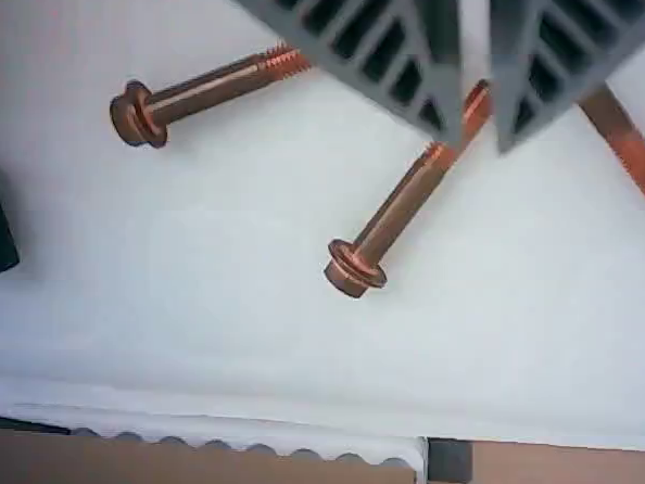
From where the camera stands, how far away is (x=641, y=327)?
0.250 metres

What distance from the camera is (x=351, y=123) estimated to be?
0.808ft

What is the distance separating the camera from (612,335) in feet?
0.825

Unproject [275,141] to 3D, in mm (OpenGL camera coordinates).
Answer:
(-24, 51, -250)

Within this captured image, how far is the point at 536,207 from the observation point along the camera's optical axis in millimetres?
246

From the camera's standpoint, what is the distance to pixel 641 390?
9.98 inches

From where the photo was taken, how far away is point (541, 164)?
24.3 cm

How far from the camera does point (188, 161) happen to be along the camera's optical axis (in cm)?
25.4

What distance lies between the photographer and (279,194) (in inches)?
9.99

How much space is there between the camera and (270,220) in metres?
0.256
